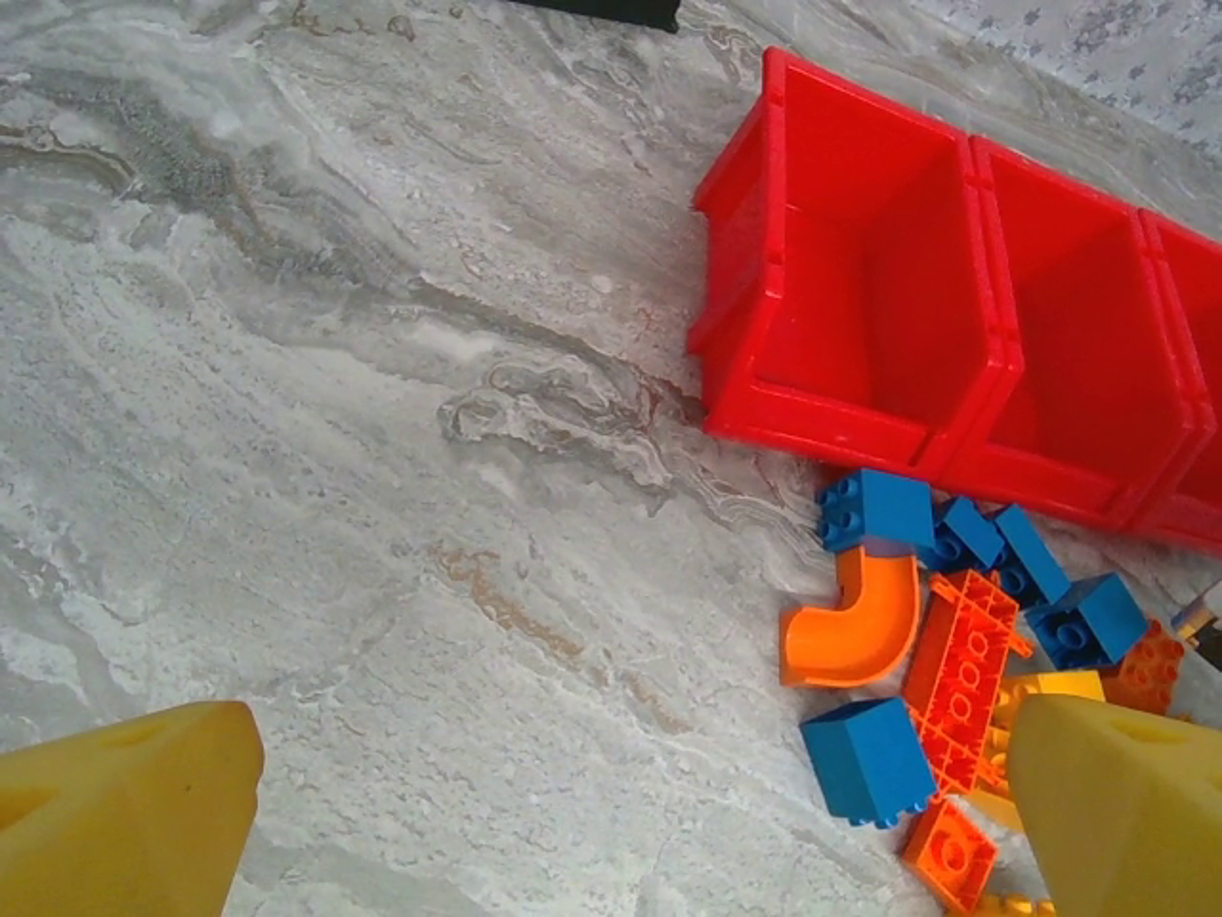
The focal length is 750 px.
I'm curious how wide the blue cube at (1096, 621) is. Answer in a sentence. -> The breadth of the blue cube at (1096, 621) is about 0.048 m.
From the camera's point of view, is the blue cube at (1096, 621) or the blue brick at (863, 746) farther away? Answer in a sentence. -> When the blue brick at (863, 746) and the blue cube at (1096, 621) are compared by camera distance, the farther is the blue cube.
